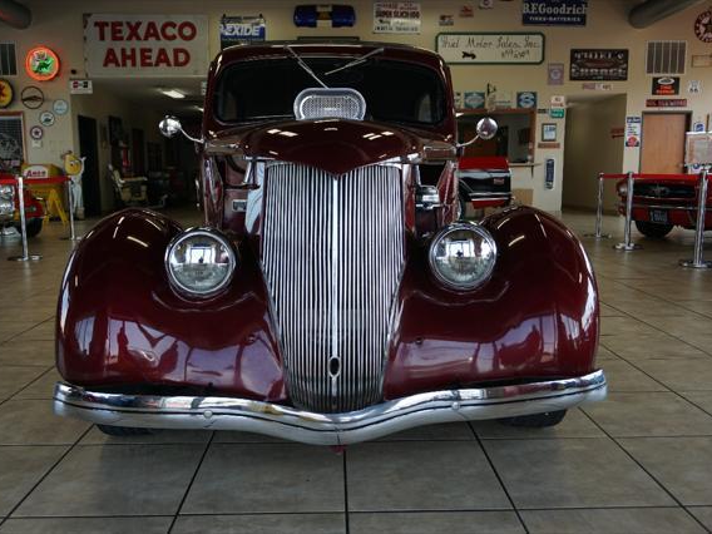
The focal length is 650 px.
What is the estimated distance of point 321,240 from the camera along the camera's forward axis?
6.98ft

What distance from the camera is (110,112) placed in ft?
55.3

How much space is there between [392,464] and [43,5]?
14910 millimetres

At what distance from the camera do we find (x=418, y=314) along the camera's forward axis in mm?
2172

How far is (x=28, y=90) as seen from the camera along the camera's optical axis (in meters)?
14.1

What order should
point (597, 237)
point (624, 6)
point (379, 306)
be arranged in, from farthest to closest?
point (624, 6), point (597, 237), point (379, 306)

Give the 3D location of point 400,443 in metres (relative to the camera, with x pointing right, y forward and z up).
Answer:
(0.18, 2.66, -0.72)

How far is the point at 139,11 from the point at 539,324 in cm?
1401

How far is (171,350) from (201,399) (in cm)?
19

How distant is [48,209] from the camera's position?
43.1ft

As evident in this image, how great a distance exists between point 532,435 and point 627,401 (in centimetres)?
70

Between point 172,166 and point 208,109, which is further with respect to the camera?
point 172,166

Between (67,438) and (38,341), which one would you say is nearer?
(67,438)

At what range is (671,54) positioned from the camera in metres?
14.9

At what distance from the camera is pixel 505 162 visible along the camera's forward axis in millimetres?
10597

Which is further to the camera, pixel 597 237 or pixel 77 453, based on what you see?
pixel 597 237

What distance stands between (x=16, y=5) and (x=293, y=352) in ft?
46.5

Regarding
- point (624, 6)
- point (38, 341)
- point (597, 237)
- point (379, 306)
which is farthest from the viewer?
point (624, 6)

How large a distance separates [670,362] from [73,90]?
13.8 m

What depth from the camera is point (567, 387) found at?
7.05ft

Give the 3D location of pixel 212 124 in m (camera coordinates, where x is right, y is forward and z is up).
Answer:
(-0.76, 3.42, 0.75)

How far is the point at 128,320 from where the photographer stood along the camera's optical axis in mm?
2097

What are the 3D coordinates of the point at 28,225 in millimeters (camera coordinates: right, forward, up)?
(-5410, 10568, 693)
